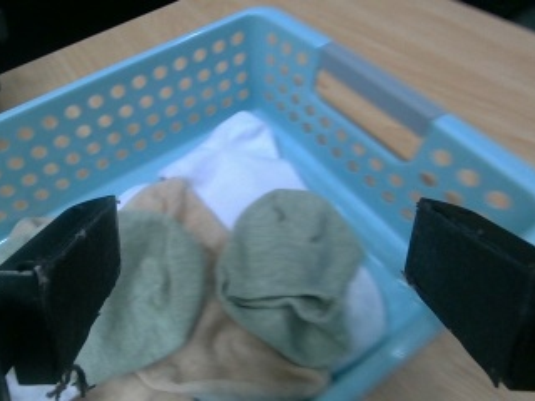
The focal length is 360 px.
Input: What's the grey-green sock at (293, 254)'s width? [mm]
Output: 69 mm
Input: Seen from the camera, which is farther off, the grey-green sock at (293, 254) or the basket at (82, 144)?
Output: the basket
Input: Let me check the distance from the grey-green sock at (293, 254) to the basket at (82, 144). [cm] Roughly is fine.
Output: 15 cm
